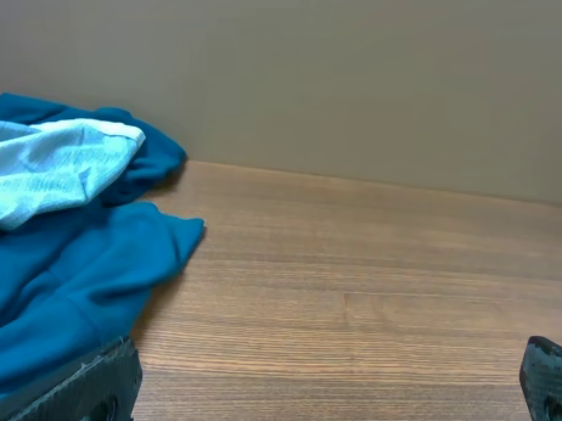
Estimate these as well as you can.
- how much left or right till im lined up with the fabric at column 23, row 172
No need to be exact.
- 31 centimeters left or so.
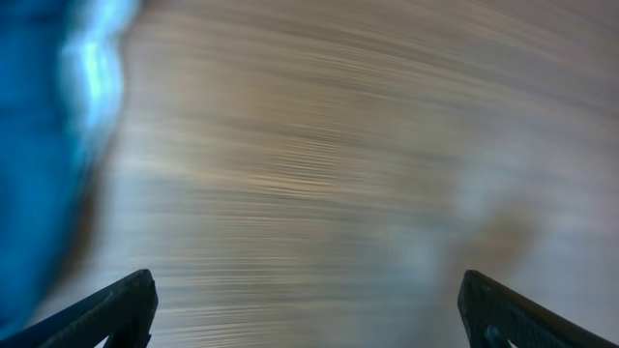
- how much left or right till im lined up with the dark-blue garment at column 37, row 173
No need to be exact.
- 15 centimeters left or so.
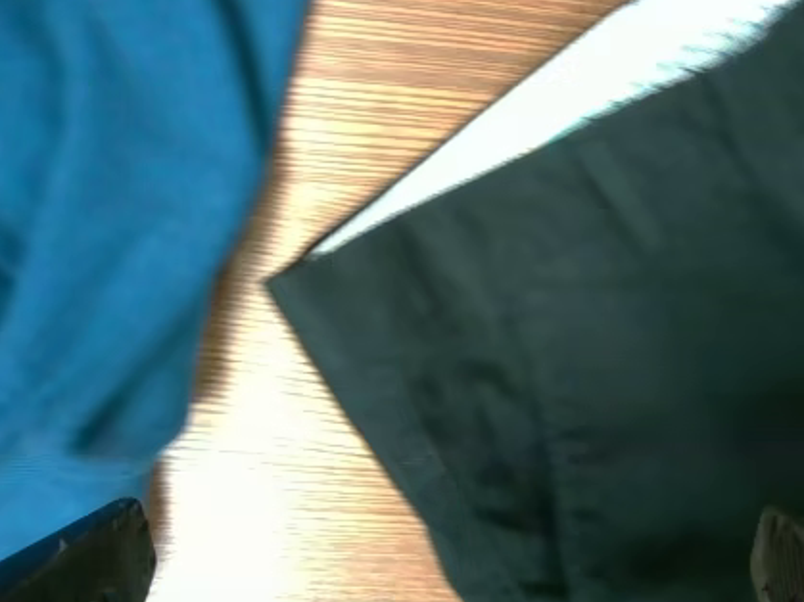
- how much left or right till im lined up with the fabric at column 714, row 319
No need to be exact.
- 10 centimeters right or so.
